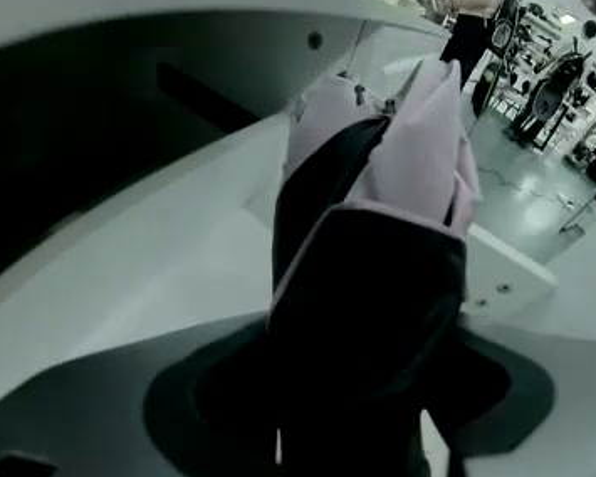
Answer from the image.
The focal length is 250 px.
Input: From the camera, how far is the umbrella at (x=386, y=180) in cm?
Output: about 7.4 cm
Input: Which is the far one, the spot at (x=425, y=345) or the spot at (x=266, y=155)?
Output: the spot at (x=266, y=155)
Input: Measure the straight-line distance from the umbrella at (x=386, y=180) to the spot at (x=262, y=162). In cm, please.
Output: about 16.1 cm
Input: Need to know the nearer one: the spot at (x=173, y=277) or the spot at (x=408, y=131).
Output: the spot at (x=408, y=131)
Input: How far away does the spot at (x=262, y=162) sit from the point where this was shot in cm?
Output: about 21.6 cm
